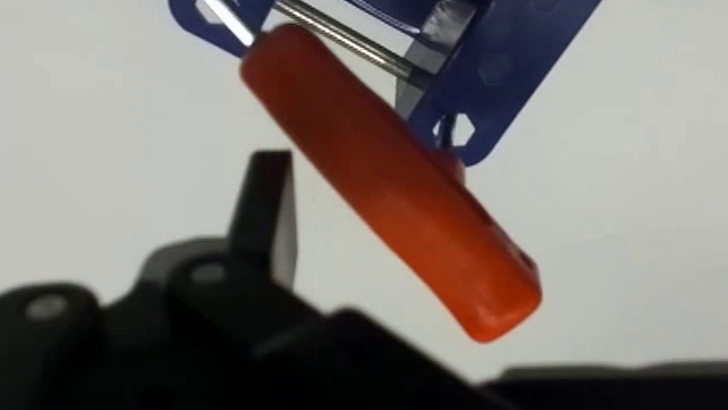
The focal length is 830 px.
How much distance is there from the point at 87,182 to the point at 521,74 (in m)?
0.201

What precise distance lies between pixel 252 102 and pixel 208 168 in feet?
0.114

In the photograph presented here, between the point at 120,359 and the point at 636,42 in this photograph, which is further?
the point at 636,42

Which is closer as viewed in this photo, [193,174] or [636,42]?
[636,42]

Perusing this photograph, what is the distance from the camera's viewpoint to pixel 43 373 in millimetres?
93

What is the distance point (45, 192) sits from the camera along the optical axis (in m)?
0.344

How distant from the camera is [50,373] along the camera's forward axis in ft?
0.307

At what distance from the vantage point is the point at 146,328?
0.109 metres

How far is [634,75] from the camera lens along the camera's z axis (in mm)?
286

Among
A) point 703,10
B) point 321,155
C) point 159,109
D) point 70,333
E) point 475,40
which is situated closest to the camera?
point 70,333

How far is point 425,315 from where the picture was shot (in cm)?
34.8

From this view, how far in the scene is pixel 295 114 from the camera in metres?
0.157

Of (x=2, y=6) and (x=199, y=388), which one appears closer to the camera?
(x=199, y=388)

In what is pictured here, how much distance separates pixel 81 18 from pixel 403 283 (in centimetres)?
15.9

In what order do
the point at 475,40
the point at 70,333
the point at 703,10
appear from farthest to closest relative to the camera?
the point at 703,10 > the point at 475,40 > the point at 70,333

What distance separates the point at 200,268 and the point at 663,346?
0.906 ft

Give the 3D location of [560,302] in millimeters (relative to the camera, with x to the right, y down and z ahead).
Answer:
(80, 39, 336)

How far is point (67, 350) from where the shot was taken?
0.098m

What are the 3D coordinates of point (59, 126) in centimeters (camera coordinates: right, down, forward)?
(-11.7, -3.1, 32.8)

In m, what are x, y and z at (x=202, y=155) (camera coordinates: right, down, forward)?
(-0.062, -0.020, 0.326)

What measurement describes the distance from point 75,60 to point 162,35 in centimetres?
3.6

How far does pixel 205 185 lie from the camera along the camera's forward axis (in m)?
0.333

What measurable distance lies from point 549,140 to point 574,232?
4.1cm
